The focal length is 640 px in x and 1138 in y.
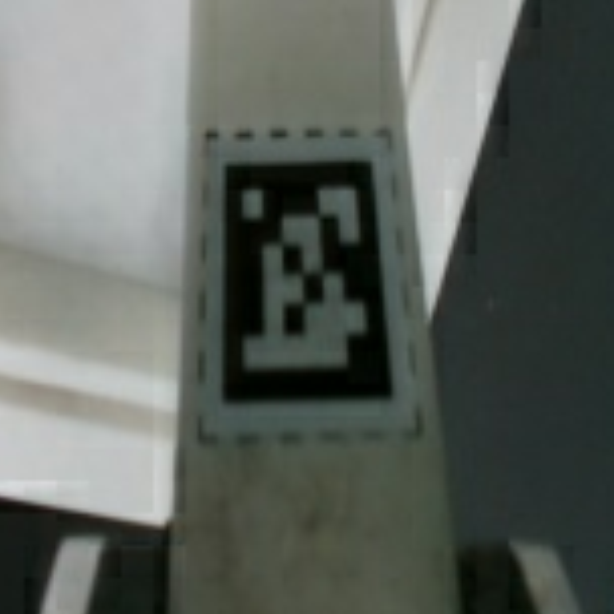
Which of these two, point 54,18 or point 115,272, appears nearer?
point 54,18

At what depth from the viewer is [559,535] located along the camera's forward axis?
278 millimetres

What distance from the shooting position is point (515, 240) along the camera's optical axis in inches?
8.77

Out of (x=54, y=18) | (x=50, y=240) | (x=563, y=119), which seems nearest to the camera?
(x=54, y=18)

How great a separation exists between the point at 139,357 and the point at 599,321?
0.543 ft

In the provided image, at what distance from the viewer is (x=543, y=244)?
0.23 meters

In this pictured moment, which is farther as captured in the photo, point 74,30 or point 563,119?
point 563,119

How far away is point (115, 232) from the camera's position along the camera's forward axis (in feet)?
0.62

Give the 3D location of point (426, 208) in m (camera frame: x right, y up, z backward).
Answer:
(0.032, 0.015, -0.175)

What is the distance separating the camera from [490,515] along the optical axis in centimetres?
26.7

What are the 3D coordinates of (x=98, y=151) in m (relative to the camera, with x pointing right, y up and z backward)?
(-0.060, 0.025, -0.179)

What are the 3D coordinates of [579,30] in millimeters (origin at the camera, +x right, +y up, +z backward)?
(82, 47, -199)

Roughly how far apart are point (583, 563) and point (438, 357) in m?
0.10

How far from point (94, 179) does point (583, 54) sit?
0.15 metres

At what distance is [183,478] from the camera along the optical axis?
70 mm

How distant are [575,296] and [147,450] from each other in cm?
15.2

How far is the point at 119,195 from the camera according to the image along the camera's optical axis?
0.18m

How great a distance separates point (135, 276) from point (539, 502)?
17.2 cm

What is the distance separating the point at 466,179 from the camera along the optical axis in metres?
0.17

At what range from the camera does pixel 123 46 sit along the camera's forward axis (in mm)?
171

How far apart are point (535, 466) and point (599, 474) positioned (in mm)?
29

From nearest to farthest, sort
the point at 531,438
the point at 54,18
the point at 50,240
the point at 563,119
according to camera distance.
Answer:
the point at 54,18 < the point at 50,240 < the point at 563,119 < the point at 531,438

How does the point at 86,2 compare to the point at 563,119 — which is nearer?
the point at 86,2
